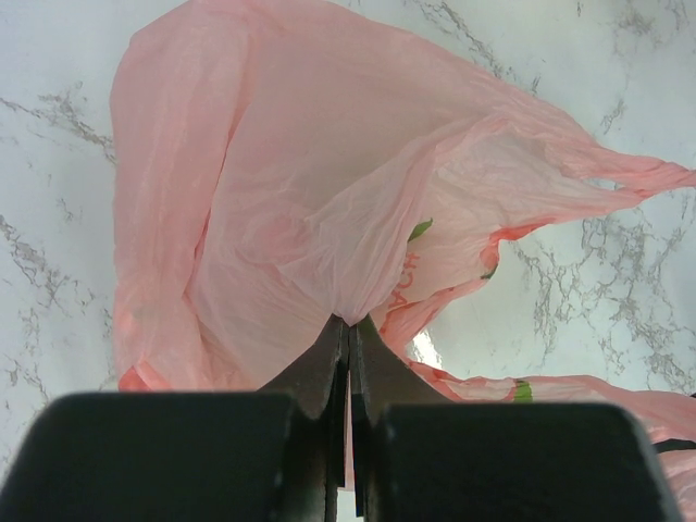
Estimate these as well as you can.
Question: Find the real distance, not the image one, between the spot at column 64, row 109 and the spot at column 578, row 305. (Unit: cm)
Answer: 47.6

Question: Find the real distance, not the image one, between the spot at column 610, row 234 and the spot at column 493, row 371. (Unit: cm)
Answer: 17.8

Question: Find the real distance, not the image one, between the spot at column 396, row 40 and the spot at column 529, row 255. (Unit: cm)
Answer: 23.4

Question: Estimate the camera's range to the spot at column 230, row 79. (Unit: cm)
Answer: 25.8

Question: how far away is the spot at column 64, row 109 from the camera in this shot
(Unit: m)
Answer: 0.327

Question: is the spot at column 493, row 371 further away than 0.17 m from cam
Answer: Yes

